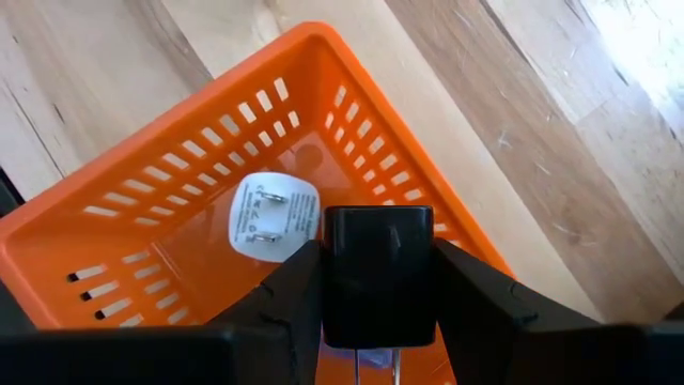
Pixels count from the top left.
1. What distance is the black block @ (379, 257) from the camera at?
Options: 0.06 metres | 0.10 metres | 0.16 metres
0.10 metres
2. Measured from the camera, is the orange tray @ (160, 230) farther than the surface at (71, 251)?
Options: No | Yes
Yes
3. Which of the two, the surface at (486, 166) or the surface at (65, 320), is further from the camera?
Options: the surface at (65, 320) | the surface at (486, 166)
the surface at (486, 166)
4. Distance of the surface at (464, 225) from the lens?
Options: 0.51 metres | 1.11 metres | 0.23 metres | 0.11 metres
0.11 metres
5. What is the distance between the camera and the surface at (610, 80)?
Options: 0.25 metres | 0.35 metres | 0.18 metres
0.18 metres
